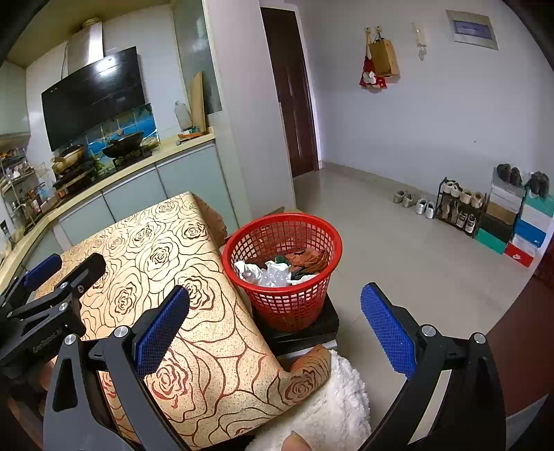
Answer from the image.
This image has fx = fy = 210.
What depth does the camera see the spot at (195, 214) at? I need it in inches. 19.9 inches from the camera.
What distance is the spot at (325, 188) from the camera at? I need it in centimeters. Looks like 201.2 centimeters.
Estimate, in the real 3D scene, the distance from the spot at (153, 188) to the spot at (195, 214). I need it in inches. They're about 30.5 inches apart.
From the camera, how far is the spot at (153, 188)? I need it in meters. About 1.065 meters from the camera.
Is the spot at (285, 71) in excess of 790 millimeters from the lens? yep
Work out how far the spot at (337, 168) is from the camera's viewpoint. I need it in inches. That's 91.9 inches.
